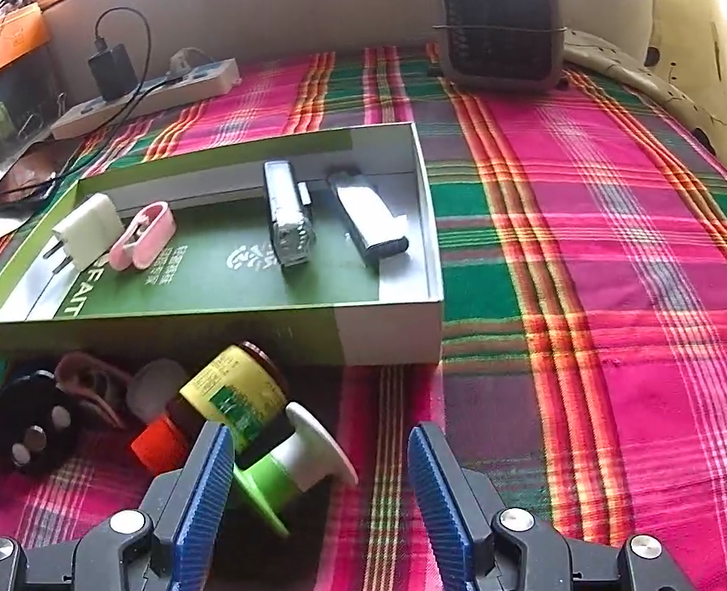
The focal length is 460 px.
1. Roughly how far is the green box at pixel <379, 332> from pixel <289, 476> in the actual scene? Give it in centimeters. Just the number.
6.2
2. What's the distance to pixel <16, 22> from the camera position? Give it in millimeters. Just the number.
436
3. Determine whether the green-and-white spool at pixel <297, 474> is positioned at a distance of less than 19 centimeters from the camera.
yes
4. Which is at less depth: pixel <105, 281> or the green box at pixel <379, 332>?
green box at pixel <379, 332>
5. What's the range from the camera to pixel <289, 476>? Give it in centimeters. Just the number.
12.7
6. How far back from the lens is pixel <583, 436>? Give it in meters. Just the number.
0.146
